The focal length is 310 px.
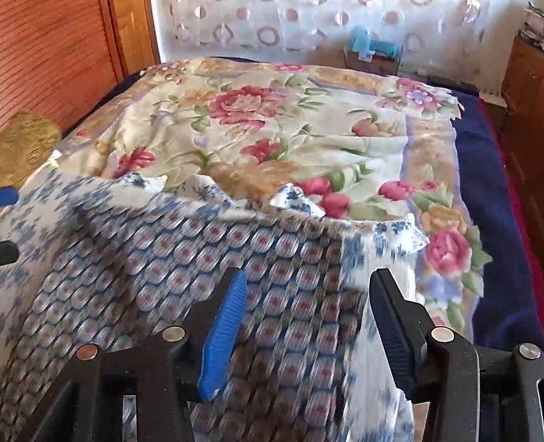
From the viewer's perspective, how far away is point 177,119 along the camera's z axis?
98.9 cm

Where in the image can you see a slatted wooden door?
(11, 7)

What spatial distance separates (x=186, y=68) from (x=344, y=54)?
1.001 meters

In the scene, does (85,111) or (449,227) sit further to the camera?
(85,111)

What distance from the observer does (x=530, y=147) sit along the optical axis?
119.8 centimetres

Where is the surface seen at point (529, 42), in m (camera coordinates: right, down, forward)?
(1.405, -0.989, 1.121)

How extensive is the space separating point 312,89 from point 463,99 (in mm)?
629

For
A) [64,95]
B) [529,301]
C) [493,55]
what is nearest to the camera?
[529,301]

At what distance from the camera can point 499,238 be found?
58.9 cm

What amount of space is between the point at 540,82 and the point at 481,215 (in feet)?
3.765

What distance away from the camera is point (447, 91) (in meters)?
1.098

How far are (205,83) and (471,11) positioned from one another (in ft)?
4.977

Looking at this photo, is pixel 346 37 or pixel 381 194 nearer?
pixel 381 194

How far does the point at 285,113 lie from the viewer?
3.258ft

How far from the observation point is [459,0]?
48.67 inches

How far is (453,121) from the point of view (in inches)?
37.34

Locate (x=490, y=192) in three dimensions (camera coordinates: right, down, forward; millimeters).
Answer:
(576, -71, 700)

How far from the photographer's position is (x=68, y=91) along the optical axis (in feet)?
3.199
